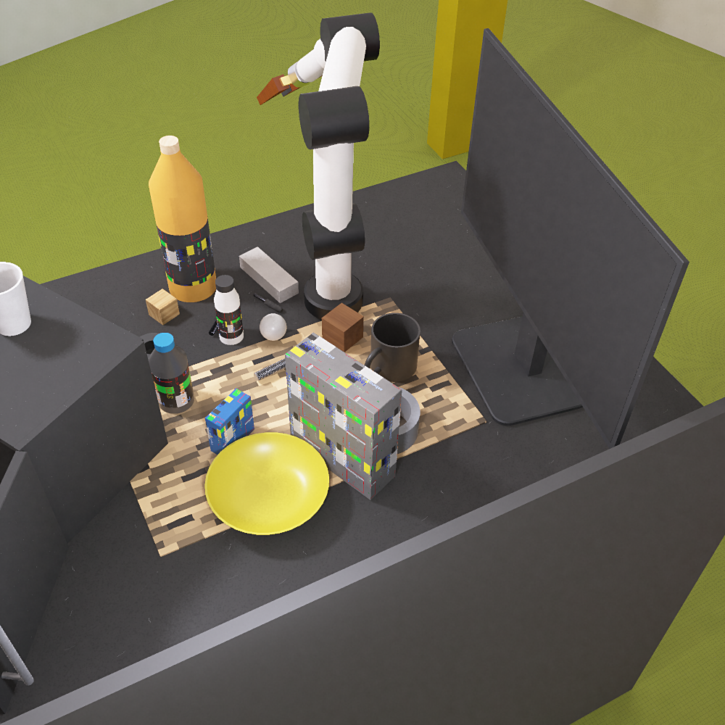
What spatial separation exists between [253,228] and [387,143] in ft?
6.231

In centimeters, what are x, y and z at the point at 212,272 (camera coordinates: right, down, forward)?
(-27.0, -16.3, 158.1)

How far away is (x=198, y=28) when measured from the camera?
162.56 inches

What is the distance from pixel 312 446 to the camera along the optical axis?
4.345 feet

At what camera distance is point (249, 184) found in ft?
10.837

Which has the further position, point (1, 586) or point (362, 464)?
point (362, 464)

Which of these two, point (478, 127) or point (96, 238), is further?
point (96, 238)

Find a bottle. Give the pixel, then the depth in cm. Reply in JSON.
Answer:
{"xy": [228, 311], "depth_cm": 146.1}

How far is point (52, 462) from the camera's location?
44.82 inches

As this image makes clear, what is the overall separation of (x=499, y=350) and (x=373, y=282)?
283 mm

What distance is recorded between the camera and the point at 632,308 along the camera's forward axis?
108.5 cm

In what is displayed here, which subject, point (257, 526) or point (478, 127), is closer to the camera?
point (257, 526)

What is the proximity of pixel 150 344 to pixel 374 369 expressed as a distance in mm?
390

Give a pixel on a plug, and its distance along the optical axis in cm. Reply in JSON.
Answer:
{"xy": [269, 303], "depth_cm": 157.8}

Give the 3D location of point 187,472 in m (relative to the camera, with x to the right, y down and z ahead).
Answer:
(-0.267, 0.167, 1.333)

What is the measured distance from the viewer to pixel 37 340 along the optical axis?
1.200 metres

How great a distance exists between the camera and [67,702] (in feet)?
2.860

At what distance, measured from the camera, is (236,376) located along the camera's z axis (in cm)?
146.7

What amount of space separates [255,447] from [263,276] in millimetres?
387
